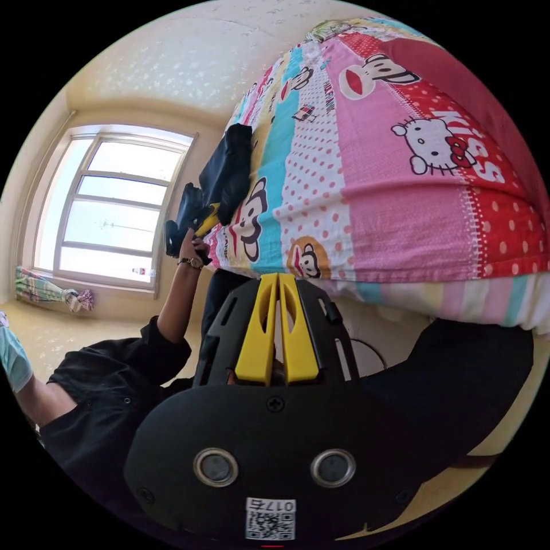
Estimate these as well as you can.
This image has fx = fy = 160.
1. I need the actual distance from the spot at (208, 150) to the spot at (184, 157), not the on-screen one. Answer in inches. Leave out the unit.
11.1
